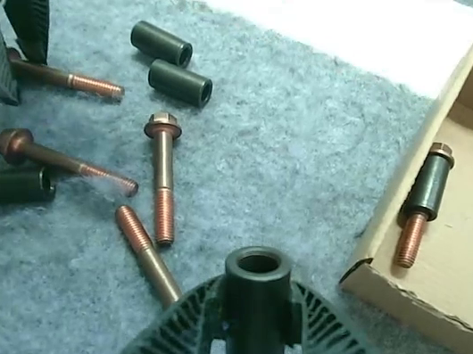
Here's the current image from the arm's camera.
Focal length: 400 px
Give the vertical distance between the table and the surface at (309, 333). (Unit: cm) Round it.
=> 10 cm
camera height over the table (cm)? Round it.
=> 20 cm
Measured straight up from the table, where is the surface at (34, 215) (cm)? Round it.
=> 0 cm
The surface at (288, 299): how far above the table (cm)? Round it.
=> 9 cm
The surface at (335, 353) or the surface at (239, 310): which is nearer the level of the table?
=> the surface at (239, 310)
